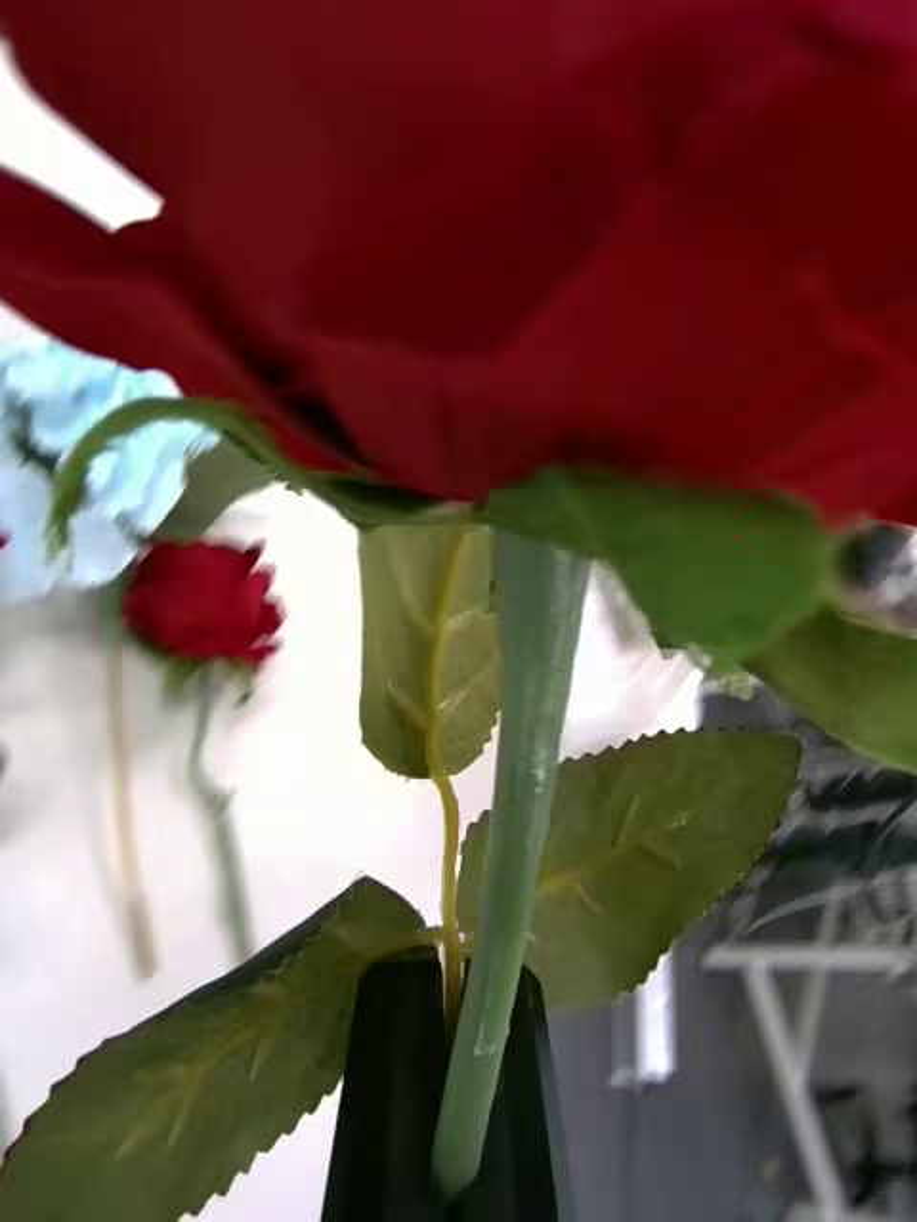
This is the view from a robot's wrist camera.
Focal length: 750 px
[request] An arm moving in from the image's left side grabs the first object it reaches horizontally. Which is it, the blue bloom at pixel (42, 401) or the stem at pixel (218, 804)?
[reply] the blue bloom
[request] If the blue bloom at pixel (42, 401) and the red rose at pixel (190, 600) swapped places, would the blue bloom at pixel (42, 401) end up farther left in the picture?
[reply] no
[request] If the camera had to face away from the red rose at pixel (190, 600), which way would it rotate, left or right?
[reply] right
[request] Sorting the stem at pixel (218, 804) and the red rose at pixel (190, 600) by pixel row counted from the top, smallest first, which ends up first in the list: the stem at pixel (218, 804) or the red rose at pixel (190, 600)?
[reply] the red rose
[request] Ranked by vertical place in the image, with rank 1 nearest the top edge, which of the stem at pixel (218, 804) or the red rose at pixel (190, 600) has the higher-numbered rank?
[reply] the stem
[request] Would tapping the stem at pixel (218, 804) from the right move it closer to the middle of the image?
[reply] no
